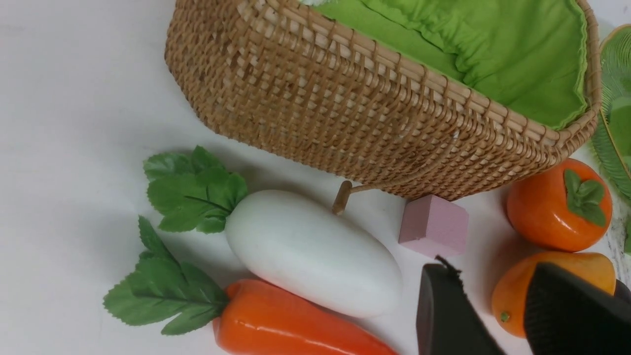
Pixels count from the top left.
**Does the pink cube have a width larger than 11 cm?
(A) No
(B) Yes**
A

**Quick question, how long is the white radish?
(A) 21 cm
(B) 7 cm
(C) 12 cm
(D) 4 cm**
C

**Range to the white radish?
(A) 26 cm
(B) 48 cm
(C) 14 cm**
A

**Hey, how wide's the white radish?
(A) 10 cm
(B) 3 cm
(C) 5 cm**
C

**Depth to the pink cube, please.
(A) 95 cm
(B) 162 cm
(C) 33 cm
(D) 56 cm**
C

